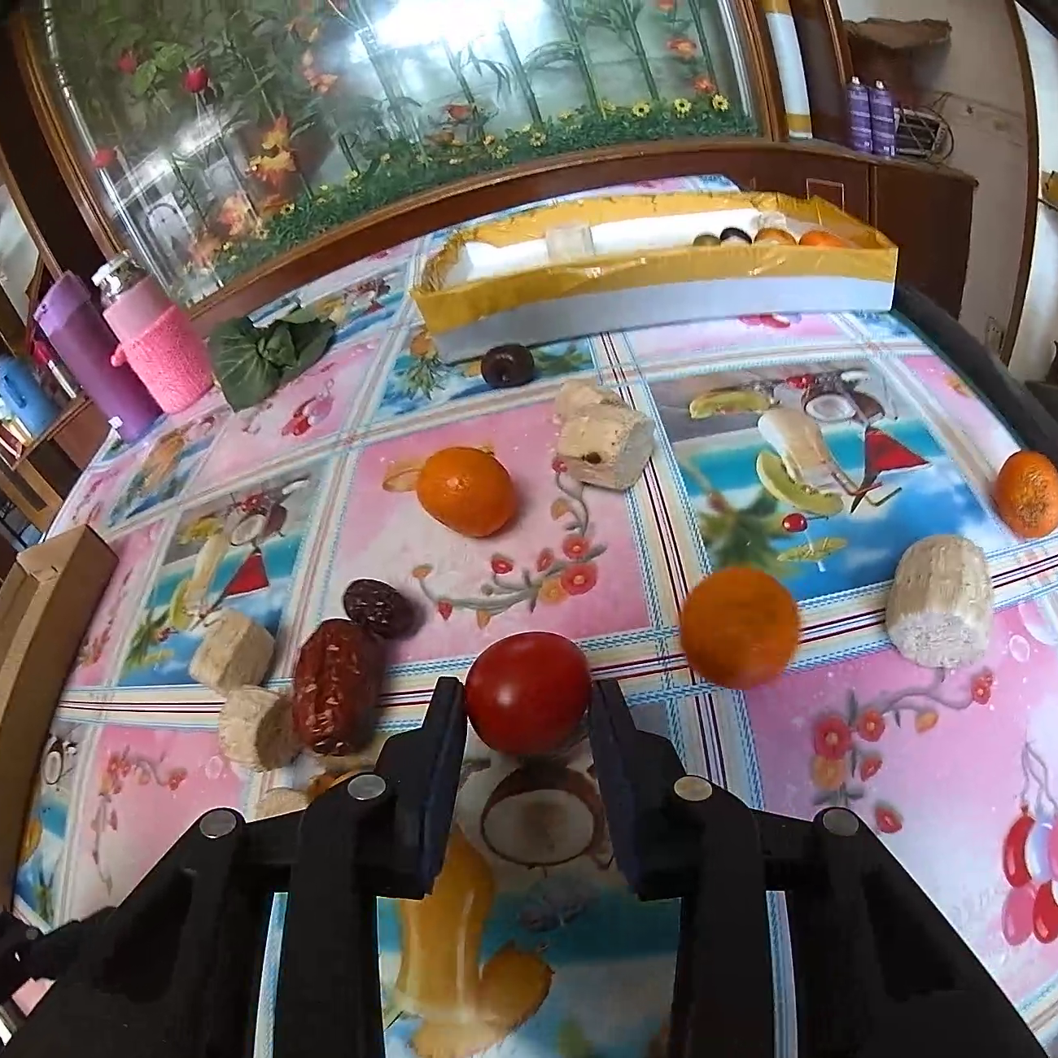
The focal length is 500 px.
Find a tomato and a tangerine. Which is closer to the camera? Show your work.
Tomato: at (527, 684), depth ~ 11.5 cm
Tangerine: at (464, 487), depth ~ 16.8 cm
Depths: 11.5 < 16.8
Answer: tomato
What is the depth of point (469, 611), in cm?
17.0
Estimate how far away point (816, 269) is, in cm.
20.7
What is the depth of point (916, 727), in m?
0.103
